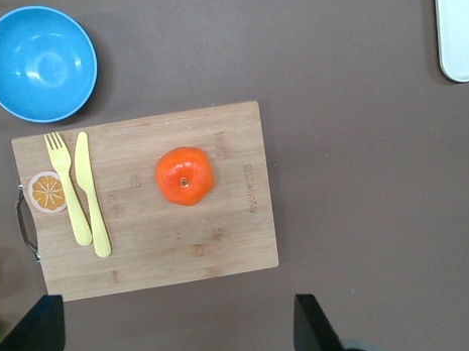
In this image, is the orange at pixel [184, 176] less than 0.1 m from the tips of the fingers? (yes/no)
no
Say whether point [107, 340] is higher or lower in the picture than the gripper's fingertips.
lower
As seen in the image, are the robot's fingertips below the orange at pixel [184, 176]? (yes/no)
yes
